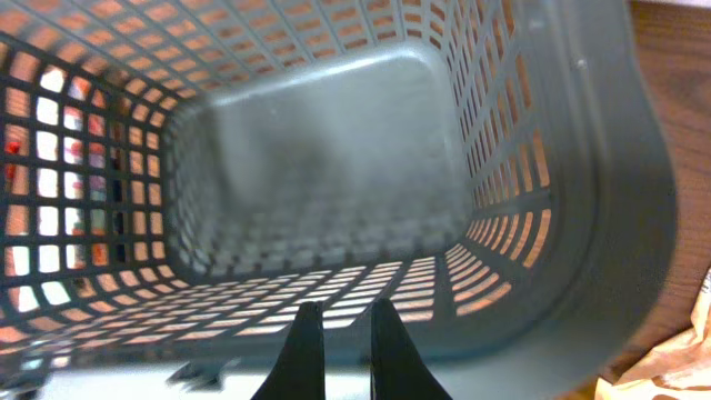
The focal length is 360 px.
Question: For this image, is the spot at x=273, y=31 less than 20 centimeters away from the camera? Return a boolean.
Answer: False

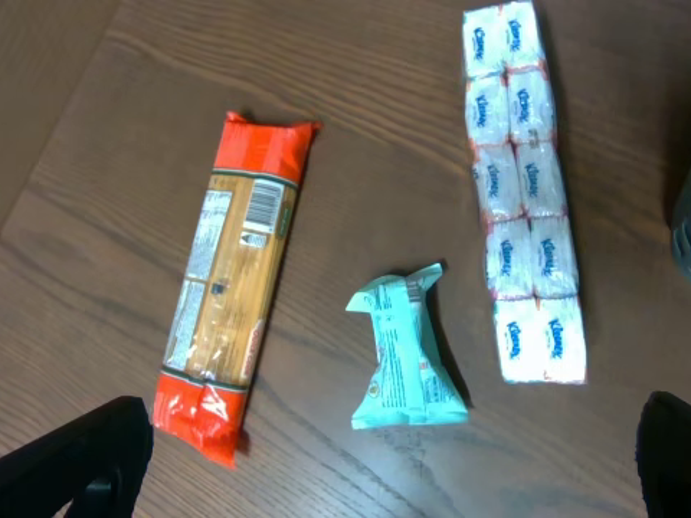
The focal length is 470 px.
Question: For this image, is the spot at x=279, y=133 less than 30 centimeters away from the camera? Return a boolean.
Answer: False

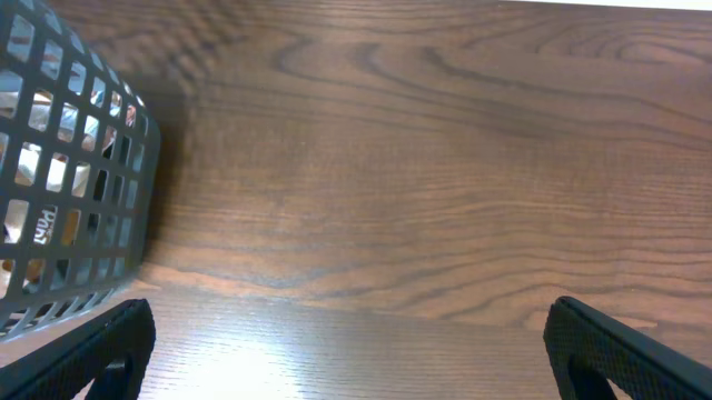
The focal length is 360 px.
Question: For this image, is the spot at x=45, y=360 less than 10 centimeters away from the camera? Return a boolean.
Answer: True

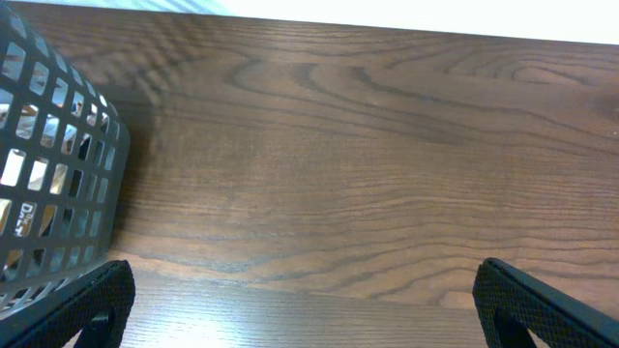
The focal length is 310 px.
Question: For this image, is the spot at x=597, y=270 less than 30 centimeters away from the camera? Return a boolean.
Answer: False

